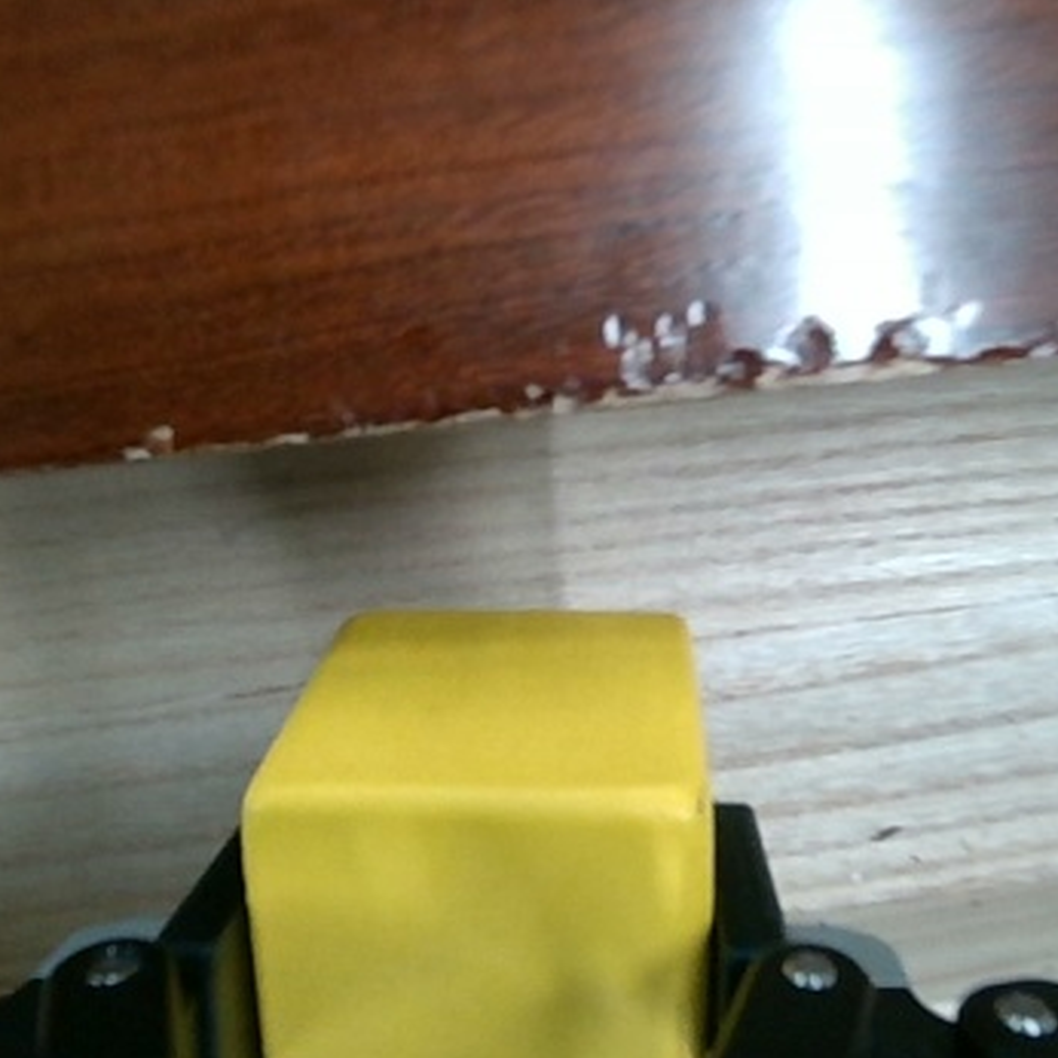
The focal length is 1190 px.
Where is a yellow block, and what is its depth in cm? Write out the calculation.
Position in the image: (478, 814)
Opposite edges: (249, 889), (710, 889)
Size in the image = 710 - 249 = 461 px
Actual size ~ 4.7 cm
Depth = focal length * actual size / size in the image = 1190 * 4.7 / 461 = 12.1 cm
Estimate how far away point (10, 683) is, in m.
0.217
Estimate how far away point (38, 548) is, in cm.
21.8
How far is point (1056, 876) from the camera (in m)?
0.221
